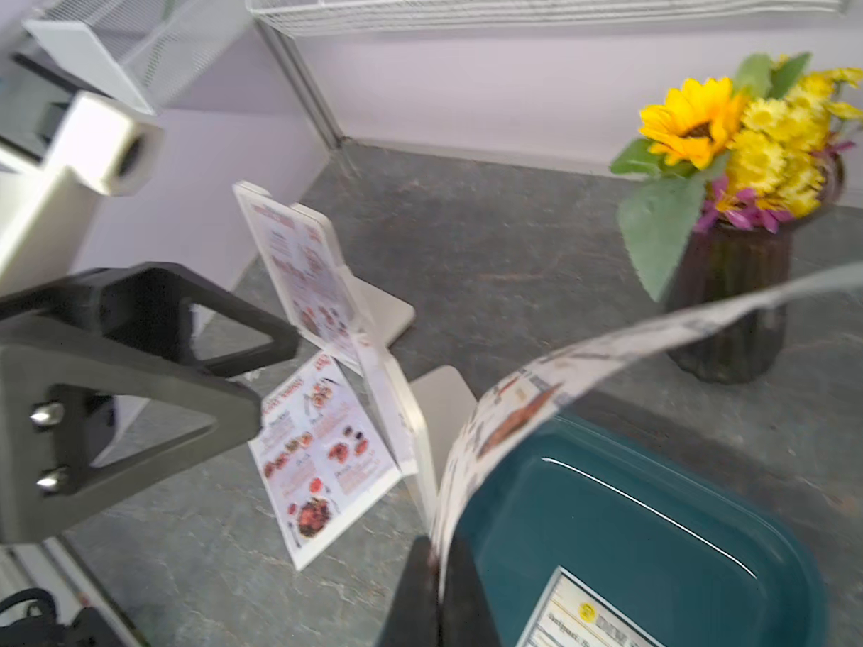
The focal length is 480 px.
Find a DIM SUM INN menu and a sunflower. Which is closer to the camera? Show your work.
DIM SUM INN menu: at (327, 465), depth ~ 54.7 cm
Sunflower: at (692, 125), depth ~ 33.9 cm
Comparison: 33.9 < 54.7
Answer: sunflower
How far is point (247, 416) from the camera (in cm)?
17.3
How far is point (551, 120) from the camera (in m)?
0.651
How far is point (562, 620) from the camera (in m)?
0.394
